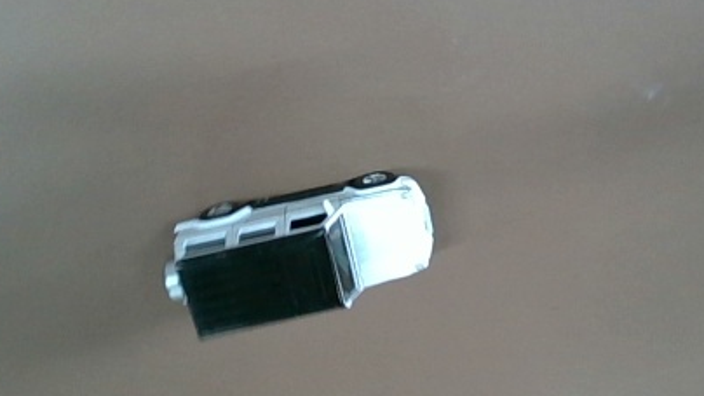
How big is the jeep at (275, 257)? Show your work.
True size ≈ 13.3 cm
Edge pixels: (166, 280), (432, 225)
Size in pixels = √((432 - 166)² + (280 - 225)²) = 272 px
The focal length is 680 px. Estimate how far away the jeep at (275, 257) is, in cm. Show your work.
Depth = focal length · true size / size in pixels = 680 · 13.3 / 272 = 33.2 cm
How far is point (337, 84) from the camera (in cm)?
34.0
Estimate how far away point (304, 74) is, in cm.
33.7
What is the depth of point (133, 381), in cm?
37.8
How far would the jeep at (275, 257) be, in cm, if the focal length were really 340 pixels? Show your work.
Depth = focal length · true size / size in pixels = 340 · 13.3 / 272 = 16.6 cm
